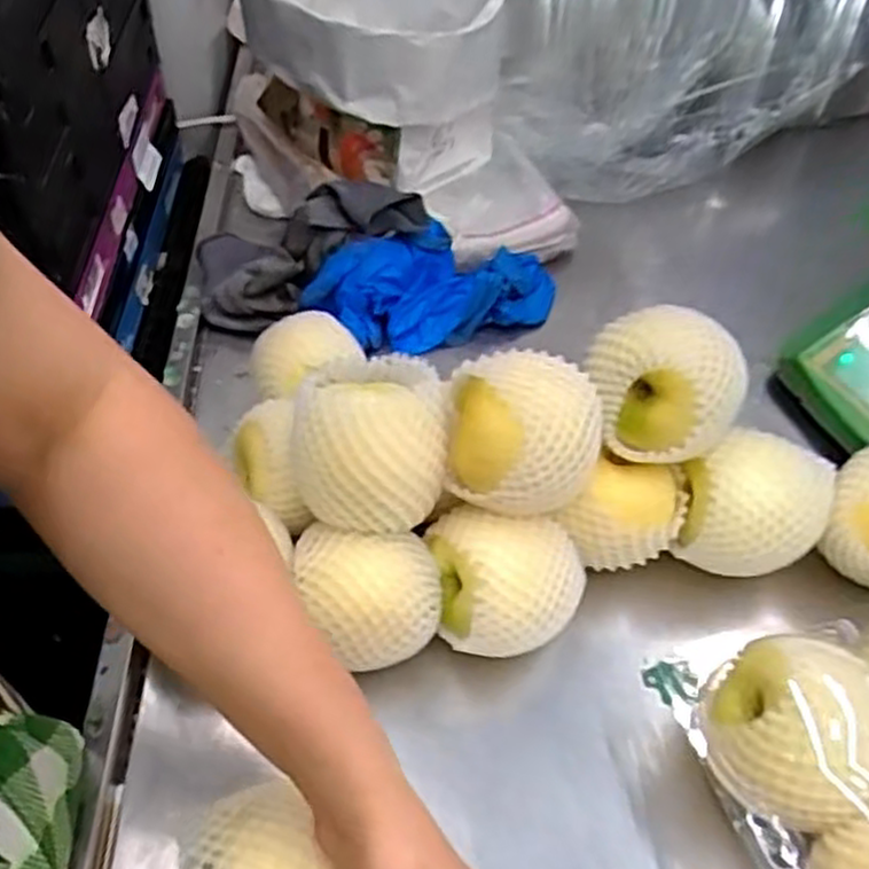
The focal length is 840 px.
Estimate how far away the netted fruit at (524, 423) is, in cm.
47.7
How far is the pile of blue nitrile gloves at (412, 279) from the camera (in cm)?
68.9
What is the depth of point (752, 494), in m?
0.490
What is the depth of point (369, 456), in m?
0.448
